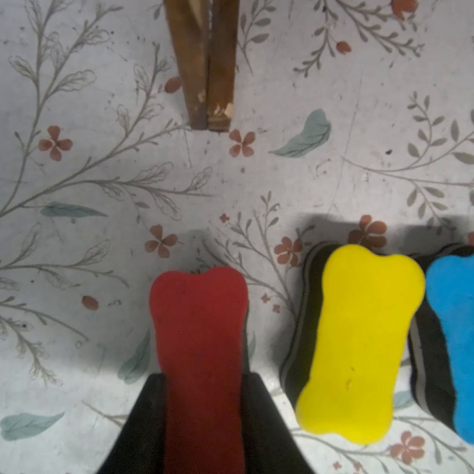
Hey, how wide's the yellow eraser, in centimeters? Just the number.
3.3
Actual length of the yellow eraser, please. [centimeters] Just the number.
6.7
From this vantage point, how far off is the yellow eraser, in centimeters? Just the number.
10.0
